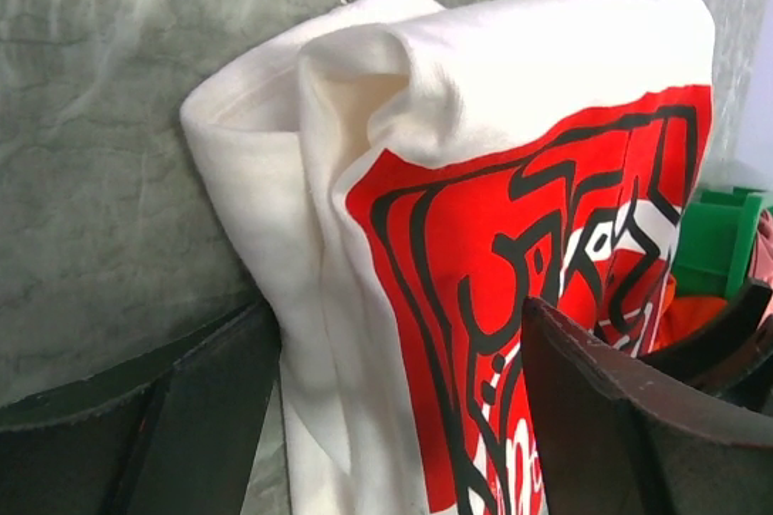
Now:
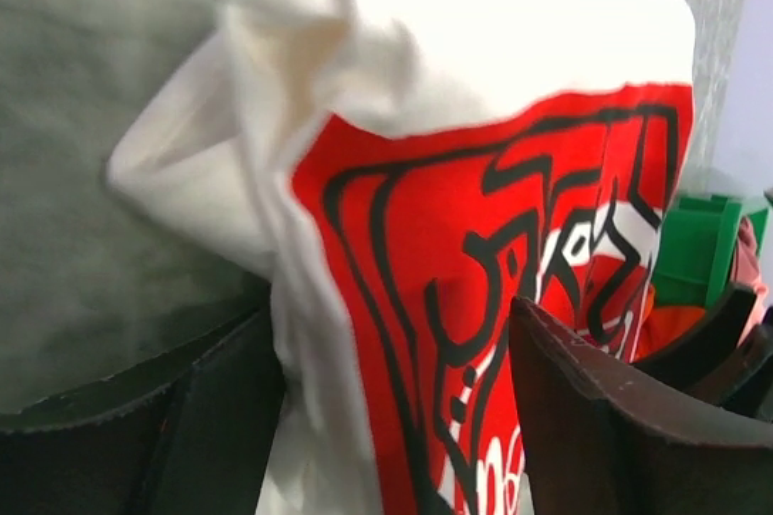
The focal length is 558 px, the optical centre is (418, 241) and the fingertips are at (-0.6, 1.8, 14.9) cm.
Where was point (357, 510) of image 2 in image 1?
[402, 475]
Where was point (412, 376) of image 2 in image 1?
[448, 363]
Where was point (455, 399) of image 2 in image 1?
[486, 383]
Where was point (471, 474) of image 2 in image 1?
[500, 450]
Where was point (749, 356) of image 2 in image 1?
[762, 343]
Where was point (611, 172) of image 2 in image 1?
[632, 173]
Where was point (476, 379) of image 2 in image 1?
[505, 365]
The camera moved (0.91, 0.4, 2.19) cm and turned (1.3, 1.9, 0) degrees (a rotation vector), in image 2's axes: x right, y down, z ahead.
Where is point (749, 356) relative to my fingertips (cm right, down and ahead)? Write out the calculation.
Match in image 1: (762, 343)
Lens distortion: small, but the point shifts too little to triangulate reliably
Estimated depth ≈ 19.7 cm
Right of the camera = (x − centre x) × depth / focal length = (749 − 418) × 19.7 / 558 = 11.7 cm
Down from the camera = (y − centre y) × depth / focal length = (356 − 241) × 19.7 / 558 = 4.1 cm
From the fingertips = (right, down, depth) − fingertips = (11.7, 4.1, 19.7) − (-0.6, 1.8, 14.9) = (12.3, 2.3, 4.8) cm
Between the fingers? no
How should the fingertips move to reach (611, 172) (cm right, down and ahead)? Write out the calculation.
Match in image 1: (632, 173)
Lens distortion: small, but the point shifts too little to triangulate reliably
Estimated depth ≈ 25.1 cm
Right of the camera = (x − centre x) × depth / focal length = (611 − 418) × 25.1 / 558 = 8.7 cm
Down from the camera = (y − centre y) × depth / focal length = (172 − 241) × 25.1 / 558 = -3.1 cm
From the fingertips = (right, down, depth) − fingertips = (8.7, -3.1, 25.1) − (-0.6, 1.8, 14.9) = (9.3, -4.9, 10.2) cm
Between the fingers? no
